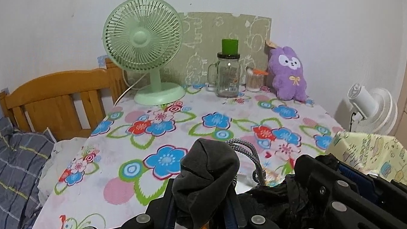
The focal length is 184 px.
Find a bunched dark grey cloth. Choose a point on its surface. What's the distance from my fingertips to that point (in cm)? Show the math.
Where the fingertips would meet: at (198, 185), depth ≈ 13.1 cm
Bunched dark grey cloth: at (206, 181), depth ≈ 10.1 cm
Forward = object depth - fingertip depth = 10.1 - 13.1 = -3.0 cm
Right of the fingertips ≈ 0.4 cm
Down from the fingertips ≈ -1.0 cm
Total distance = √(forward² + right² + down²) = √((-3.0)² + 0.4² + (-1.0)²) = 3.2 cm
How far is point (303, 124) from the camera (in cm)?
43.6
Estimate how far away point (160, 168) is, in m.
0.316
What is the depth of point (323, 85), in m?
0.680
